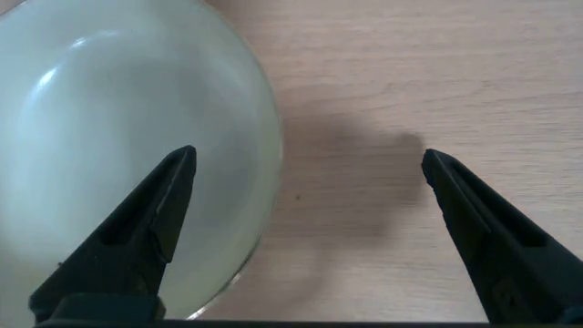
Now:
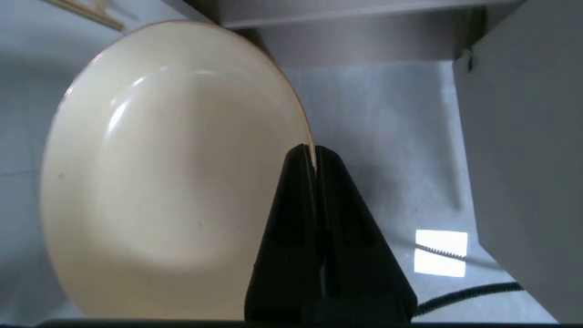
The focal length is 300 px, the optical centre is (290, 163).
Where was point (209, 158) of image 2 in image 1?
out of view
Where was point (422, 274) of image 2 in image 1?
out of view
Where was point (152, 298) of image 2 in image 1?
out of view
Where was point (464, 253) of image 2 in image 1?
out of view
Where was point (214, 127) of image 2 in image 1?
out of view
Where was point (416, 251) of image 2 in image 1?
out of view
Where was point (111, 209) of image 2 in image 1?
out of view
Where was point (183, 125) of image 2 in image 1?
out of view
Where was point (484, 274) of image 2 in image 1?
out of view
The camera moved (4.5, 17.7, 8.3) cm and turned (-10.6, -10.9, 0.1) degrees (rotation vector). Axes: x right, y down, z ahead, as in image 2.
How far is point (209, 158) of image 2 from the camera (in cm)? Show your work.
Match in image 1: out of view, so can't triangulate
Depth ~ 17.8 cm
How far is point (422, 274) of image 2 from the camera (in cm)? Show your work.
Match in image 1: out of view, so can't triangulate
Depth ~ 79.5 cm
